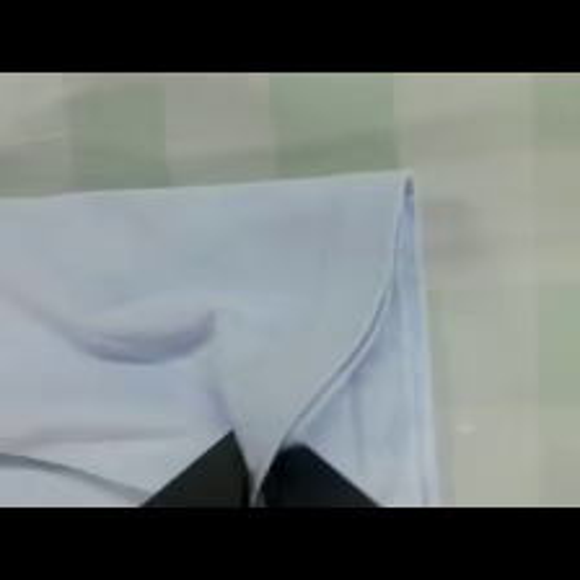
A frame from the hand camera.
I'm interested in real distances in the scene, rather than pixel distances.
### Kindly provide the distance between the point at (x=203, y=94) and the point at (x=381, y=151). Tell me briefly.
Approximately 6.6 centimetres.

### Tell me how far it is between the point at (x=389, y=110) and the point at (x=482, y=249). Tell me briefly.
roughly 5.4 centimetres

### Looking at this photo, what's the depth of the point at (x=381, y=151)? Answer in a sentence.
It's 19.6 centimetres away.

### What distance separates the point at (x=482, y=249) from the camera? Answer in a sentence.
It's 19.2 centimetres away.

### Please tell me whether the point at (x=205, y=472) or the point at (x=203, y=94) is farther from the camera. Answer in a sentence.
The point at (x=203, y=94), it's more distant.

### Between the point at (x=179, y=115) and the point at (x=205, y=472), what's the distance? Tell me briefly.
About 13.0 centimetres apart.

